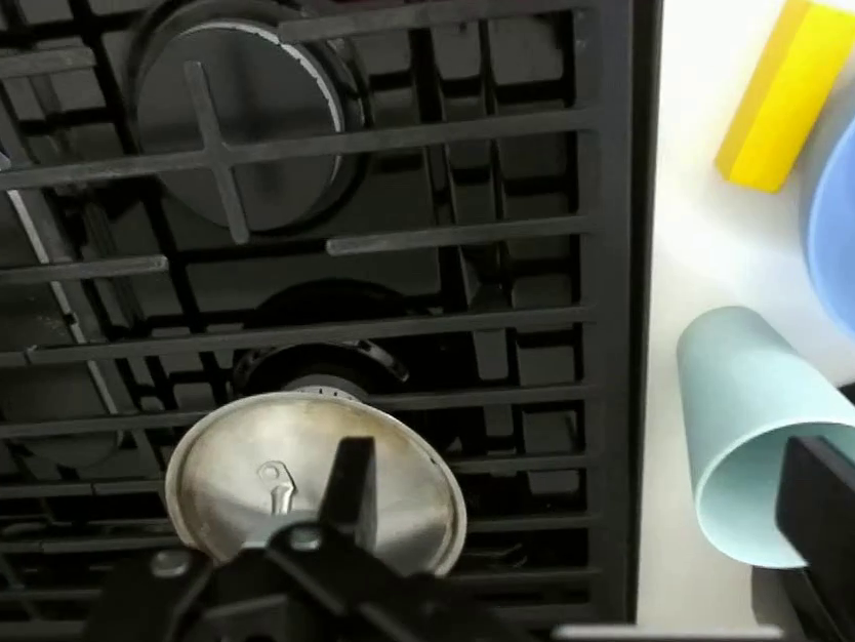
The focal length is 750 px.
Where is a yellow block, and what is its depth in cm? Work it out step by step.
Location: (789, 96)
Opposite edges: (752, 78), (821, 110)
Apparent size = sqrt((821 - 752)^2 + (110 - 78)^2) = 76 px
Physical size: about 3.7 cm
Depth = focal length * physical size / apparent size = 750 * 3.7 / 76 = 36.5 cm
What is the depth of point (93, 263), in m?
0.411
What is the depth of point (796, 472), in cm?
15.4
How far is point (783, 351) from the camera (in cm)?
40.2
